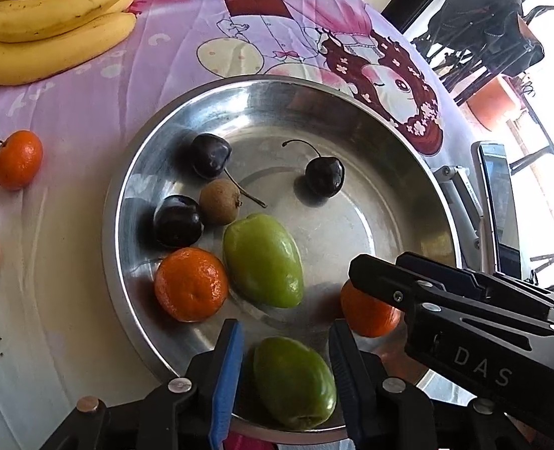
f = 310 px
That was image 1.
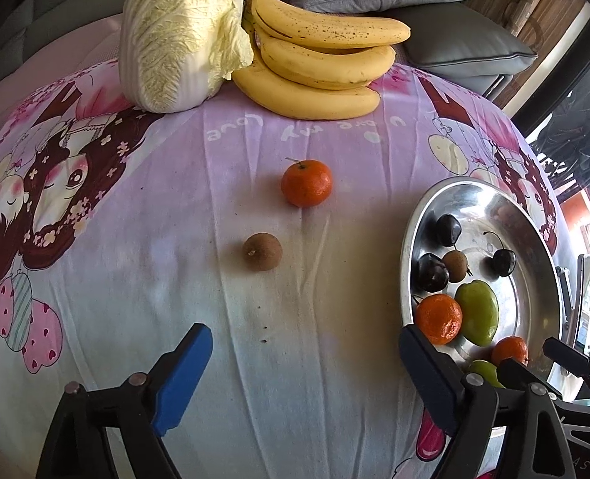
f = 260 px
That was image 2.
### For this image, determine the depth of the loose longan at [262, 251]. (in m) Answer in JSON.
{"value_m": 0.155}

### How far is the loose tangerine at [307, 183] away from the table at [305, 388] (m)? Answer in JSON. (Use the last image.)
{"value_m": 0.135}

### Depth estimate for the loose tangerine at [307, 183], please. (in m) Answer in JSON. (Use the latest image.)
{"value_m": 0.173}

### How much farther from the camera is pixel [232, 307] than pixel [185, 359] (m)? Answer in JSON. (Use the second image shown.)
{"value_m": 0.073}

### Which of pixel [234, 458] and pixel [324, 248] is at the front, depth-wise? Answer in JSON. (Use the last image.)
{"value": "pixel [234, 458]"}

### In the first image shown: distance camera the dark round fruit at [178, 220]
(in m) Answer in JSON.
{"value_m": 0.154}

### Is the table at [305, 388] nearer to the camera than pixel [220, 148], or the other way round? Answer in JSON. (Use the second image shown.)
{"value": "table at [305, 388]"}

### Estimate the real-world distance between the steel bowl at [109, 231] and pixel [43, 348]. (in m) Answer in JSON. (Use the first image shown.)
{"value_m": 0.075}

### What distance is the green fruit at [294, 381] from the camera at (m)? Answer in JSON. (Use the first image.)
{"value_m": 0.119}

